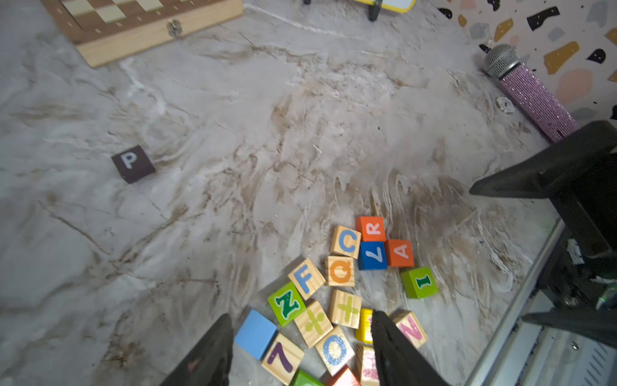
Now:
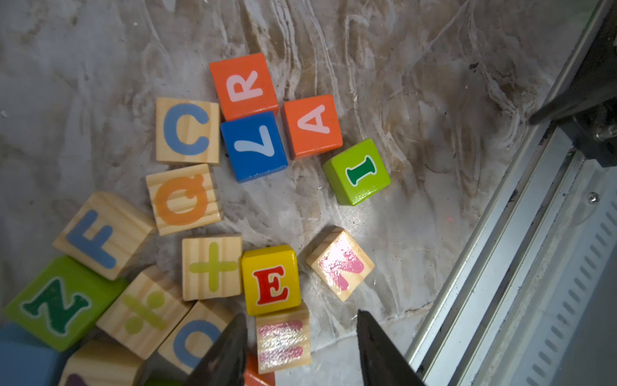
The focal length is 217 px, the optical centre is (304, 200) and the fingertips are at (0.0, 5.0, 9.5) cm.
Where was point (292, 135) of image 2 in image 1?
[391, 255]
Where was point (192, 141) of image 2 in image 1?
[349, 246]
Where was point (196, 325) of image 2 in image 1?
[335, 338]
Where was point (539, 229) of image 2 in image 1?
[537, 358]
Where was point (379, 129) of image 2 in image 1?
[430, 262]
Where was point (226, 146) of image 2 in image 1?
[361, 252]
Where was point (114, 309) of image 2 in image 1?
[303, 315]
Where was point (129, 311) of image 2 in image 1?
[308, 318]
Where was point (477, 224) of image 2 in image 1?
[490, 338]
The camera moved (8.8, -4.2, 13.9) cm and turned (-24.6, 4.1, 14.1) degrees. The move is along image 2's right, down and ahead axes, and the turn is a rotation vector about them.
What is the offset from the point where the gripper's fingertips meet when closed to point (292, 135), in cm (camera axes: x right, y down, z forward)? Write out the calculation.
Same point in image 1: (391, 255)
Lens distortion: small
Without the rotation = (391, 255) rotated by (24.6, -4.1, -14.1) degrees = (373, 140)
Shift in x = 373 − 292 = 81 px
Pixels from centre = 373 − 304 = 69 px
Depth = (focal length × move right − pixels from centre × move ahead) ÷ shift = (217 × 8.8 − 69 × 13.9) ÷ 81 = (1909.6 − 959.1) ÷ 81 = 950.5 ÷ 81 = 11.7 cm
Right of the camera ≈ -0.7 cm
Down from the camera ≈ -3.3 cm
Offset = (right, down, depth) − fingertips = (-0.7, -3.3, 11.7) − (0.0, 5.0, 9.5) = (-0.7, -8.3, 2.2) cm
Between the fingers? no
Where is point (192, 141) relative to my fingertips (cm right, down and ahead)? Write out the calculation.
Same point in image 1: (349, 246)
Lens distortion: small
Without the rotation = (349, 246) rotated by (24.6, -4.1, -14.1) degrees = (332, 142)
Shift in x = 332 − 192 = 140 px
Pixels from centre = 332 − 304 = 28 px
Depth = (focal length × move right − pixels from centre × move ahead) ÷ shift = (217 × 8.8 − 28 × 13.9) ÷ 140 = (1909.6 − 389.2) ÷ 140 = 1520.4 ÷ 140 = 10.9 cm
Right of the camera ≈ -5.6 cm
Down from the camera ≈ -2.8 cm
Offset = (right, down, depth) − fingertips = (-5.6, -2.8, 10.9) − (0.0, 5.0, 9.5) = (-5.6, -7.8, 1.4) cm
Between the fingers? no
